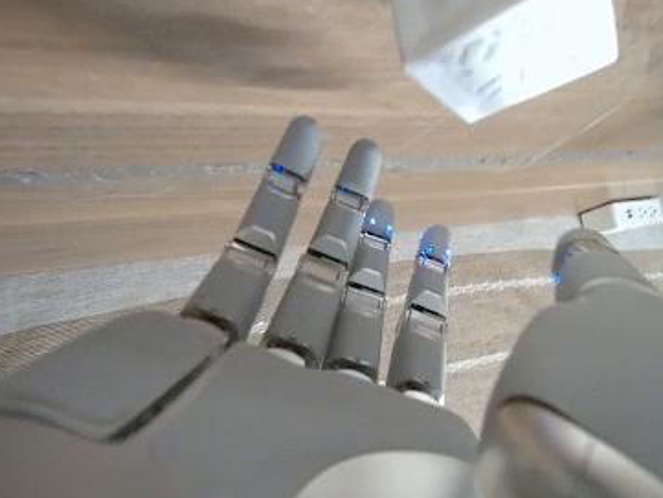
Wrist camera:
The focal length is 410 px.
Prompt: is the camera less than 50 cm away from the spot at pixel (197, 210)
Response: Yes

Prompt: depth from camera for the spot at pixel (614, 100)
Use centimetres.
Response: Approximately 27.9 cm

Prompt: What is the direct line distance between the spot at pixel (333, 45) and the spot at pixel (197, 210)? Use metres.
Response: Approximately 0.219 m

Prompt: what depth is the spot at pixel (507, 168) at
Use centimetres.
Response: Approximately 39.5 cm

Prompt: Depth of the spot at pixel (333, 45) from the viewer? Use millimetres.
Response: Approximately 185 mm

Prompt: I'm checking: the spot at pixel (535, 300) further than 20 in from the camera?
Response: Yes

